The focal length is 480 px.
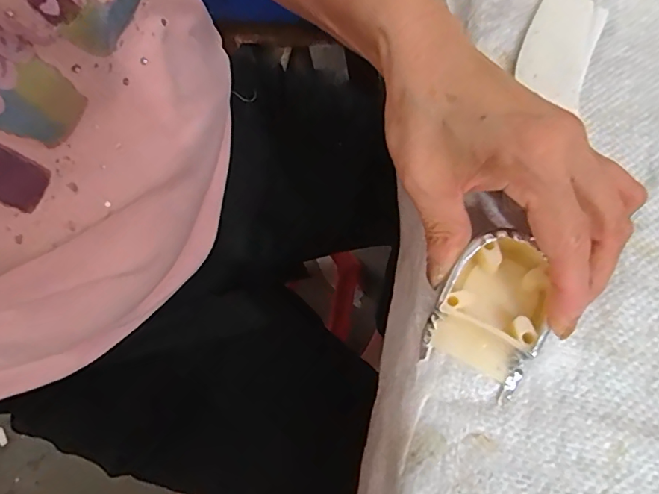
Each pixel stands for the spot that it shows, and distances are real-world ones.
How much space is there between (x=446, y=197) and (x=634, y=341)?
0.106 meters

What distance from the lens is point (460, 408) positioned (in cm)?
20.7

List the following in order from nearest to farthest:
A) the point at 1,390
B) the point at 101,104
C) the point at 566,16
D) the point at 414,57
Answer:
the point at 414,57, the point at 101,104, the point at 566,16, the point at 1,390

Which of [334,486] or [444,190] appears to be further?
[334,486]

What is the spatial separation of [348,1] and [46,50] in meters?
0.125

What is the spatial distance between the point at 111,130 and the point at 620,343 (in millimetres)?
254

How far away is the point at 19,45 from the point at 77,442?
295mm

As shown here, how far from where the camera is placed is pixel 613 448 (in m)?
0.194

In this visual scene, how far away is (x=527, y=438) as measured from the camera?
0.199m

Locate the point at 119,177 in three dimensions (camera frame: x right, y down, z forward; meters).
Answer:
(-0.102, -0.034, 0.240)

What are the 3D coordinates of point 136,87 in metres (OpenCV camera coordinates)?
(-0.096, -0.079, 0.245)

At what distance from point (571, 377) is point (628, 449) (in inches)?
1.34

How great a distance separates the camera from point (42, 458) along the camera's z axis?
34.77 inches

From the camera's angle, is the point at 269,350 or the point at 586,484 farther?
the point at 269,350

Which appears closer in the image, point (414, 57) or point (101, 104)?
point (414, 57)

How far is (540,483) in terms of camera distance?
0.192m

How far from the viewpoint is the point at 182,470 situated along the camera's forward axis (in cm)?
36.3

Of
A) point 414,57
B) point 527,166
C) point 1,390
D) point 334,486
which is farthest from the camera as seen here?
point 334,486

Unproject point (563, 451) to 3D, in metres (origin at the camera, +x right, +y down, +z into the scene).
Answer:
(0.096, 0.084, 0.196)

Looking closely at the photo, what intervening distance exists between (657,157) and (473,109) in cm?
13.3

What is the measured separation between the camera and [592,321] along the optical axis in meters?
0.214

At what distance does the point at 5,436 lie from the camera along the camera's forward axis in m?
0.928

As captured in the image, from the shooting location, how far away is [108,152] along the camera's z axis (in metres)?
0.236
